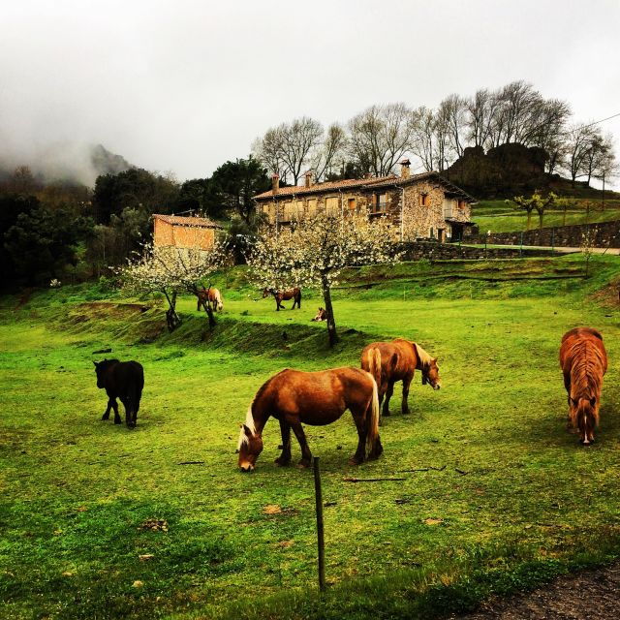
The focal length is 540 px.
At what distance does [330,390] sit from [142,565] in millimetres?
4277

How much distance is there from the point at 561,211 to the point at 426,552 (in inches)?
2999

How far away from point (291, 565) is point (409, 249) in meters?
45.2

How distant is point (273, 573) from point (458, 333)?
17.6 meters

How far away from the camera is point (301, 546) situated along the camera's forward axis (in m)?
6.76

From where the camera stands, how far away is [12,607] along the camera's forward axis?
5.70m

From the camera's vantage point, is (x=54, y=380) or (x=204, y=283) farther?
(x=204, y=283)

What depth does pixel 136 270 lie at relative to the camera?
3850 cm

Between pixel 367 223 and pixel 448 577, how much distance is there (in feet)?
148

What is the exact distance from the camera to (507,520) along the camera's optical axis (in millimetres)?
6988

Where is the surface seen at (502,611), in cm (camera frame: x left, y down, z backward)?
(-179, 281, -503)

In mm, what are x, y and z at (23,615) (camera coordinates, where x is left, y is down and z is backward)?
(2933, 3132, -5523)

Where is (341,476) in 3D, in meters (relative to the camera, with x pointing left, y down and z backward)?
(-0.55, 2.90, -9.42)

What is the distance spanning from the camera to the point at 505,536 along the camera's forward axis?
6465 millimetres

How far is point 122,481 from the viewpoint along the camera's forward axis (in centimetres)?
991

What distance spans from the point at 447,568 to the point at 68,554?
4.79 m

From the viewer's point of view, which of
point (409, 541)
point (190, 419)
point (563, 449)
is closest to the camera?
point (409, 541)

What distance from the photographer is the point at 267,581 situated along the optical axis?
5969 mm

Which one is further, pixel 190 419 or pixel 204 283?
pixel 204 283

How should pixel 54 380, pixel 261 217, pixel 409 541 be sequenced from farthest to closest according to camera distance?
pixel 261 217
pixel 54 380
pixel 409 541

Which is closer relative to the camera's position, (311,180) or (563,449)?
(563,449)

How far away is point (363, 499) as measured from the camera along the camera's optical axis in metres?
8.24

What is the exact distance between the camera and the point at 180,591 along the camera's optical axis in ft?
19.4
